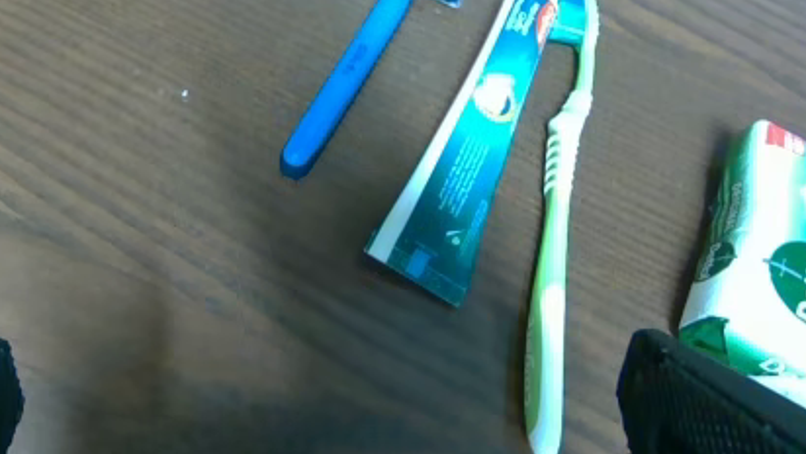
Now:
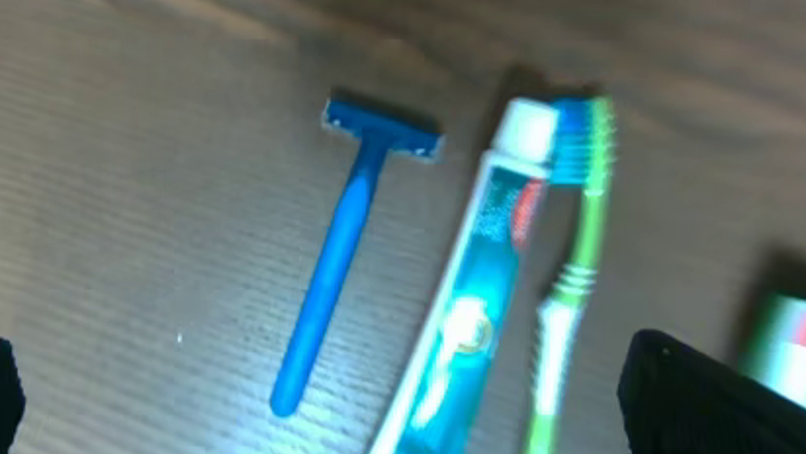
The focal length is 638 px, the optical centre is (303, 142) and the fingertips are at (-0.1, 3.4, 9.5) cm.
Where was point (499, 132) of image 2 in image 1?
out of view
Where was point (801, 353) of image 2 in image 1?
[775, 148]
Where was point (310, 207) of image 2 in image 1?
[342, 16]
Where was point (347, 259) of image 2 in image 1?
[388, 35]
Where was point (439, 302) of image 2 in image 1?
[471, 76]
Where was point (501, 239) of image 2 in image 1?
[528, 35]
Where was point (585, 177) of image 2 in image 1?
[583, 32]
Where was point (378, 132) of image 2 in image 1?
out of view
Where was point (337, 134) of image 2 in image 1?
out of view
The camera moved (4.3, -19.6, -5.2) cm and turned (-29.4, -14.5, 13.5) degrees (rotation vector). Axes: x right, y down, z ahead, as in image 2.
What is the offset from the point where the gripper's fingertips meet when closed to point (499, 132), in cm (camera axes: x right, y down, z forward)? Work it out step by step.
Match in image 1: out of view, so can't triangulate
Depth by eye ≈ 21.1 cm
Right of the camera = (x − centre x) × depth ÷ focal length = (499 − 303) × 21.1 ÷ 638 = 6.5 cm
Down from the camera = (y − centre y) × depth ÷ focal length = (132 − 142) × 21.1 ÷ 638 = -0.3 cm
From the fingertips = (right, down, depth) − fingertips = (6.5, -0.3, 21.1) − (-0.1, 3.4, 9.5) = (6.6, -3.7, 11.6) cm
Between the fingers? no
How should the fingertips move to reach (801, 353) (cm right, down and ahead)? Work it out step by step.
Match in image 1: (775, 148)
Lens distortion: small
Without the rotation = (775, 148) rotated by (29.4, 14.5, -13.5) degrees = (1197, -488)
Shift in y = -488 − 353 = -841 px
Pixels from centre = -488 − 142 = -630 px
Depth = (focal length × move down − pixels from centre × move ahead) ÷ shift = (638 × (-19.6) − (-630) × (-5.2)) ÷ (-841) = (-12504.8 − 3276) ÷ (-841) = -15780.8 ÷ (-841) = 18.8 cm
Right of the camera ≈ 14.9 cm
Down from the camera ≈ 6.3 cm
From the fingertips = (right, down, depth) − fingertips = (14.9, 6.3, 18.8) − (-0.1, 3.4, 9.5) = (15.0, 2.9, 9.3) cm
Between the fingers? no
